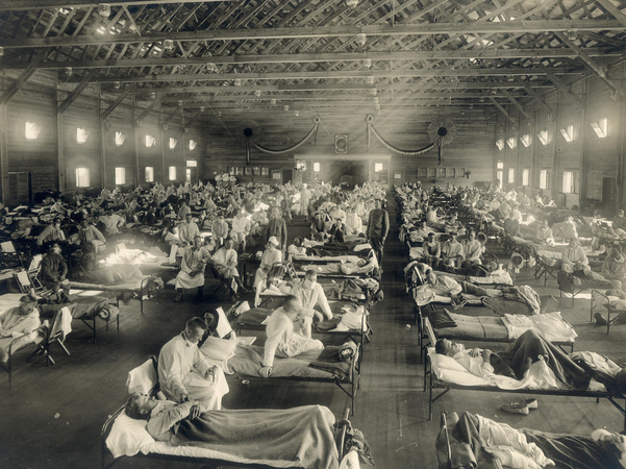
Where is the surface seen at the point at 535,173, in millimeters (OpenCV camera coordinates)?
(11229, -3071, 23810)

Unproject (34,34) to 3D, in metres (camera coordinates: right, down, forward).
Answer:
(-9.86, -7.07, 16.88)

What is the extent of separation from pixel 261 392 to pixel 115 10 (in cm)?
1674

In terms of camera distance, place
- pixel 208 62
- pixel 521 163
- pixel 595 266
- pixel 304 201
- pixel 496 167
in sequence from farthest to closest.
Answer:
pixel 496 167 → pixel 521 163 → pixel 304 201 → pixel 208 62 → pixel 595 266

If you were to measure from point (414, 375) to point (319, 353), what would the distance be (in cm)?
125

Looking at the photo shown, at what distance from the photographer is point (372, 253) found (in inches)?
372

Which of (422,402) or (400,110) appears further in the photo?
(400,110)

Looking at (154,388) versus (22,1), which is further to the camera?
(22,1)

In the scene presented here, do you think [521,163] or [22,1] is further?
[521,163]

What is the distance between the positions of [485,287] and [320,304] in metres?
3.35

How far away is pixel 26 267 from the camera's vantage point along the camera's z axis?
9.98 m

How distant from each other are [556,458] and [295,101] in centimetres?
2948

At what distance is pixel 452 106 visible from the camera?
31365mm

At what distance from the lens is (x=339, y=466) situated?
3437 mm

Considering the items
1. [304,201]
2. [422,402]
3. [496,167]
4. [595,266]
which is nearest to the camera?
[422,402]

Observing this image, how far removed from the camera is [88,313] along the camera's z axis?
265 inches

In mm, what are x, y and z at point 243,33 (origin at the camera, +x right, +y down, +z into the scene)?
(-1879, -5401, 12765)

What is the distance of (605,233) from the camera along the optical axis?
1220 cm

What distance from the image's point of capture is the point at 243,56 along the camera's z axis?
51.4ft

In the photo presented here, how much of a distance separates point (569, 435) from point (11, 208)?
18.6 metres

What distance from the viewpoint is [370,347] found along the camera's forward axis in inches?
260

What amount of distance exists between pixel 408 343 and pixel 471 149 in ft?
91.6

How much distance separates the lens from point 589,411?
485 cm
